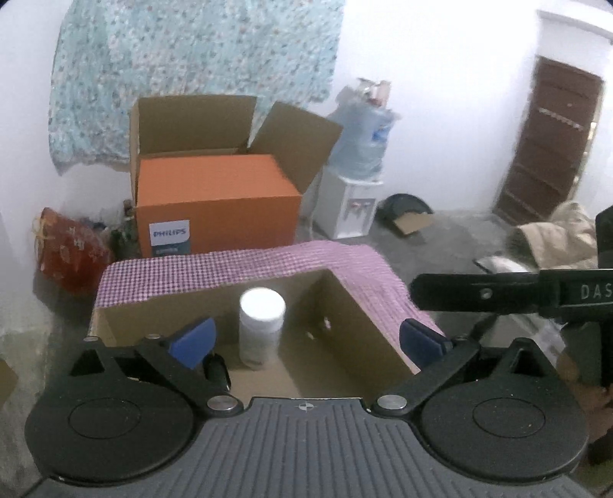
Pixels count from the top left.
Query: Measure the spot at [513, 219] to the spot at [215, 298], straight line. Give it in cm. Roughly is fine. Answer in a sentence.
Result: A straight line from the spot at [513, 219] to the spot at [215, 298] would be 312 centimeters long.
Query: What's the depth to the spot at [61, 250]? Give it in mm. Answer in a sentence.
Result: The estimated depth of the spot at [61, 250] from the camera is 677 millimeters.
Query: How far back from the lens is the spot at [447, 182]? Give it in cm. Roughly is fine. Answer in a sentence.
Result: The estimated depth of the spot at [447, 182] from the camera is 210 centimeters.
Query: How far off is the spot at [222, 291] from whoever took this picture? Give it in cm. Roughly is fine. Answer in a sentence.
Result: In this image, the depth of the spot at [222, 291] is roughly 33 centimeters.
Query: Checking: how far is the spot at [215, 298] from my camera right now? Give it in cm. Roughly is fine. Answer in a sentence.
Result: The camera sees the spot at [215, 298] at a depth of 33 centimeters.
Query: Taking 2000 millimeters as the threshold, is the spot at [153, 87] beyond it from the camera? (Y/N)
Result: N
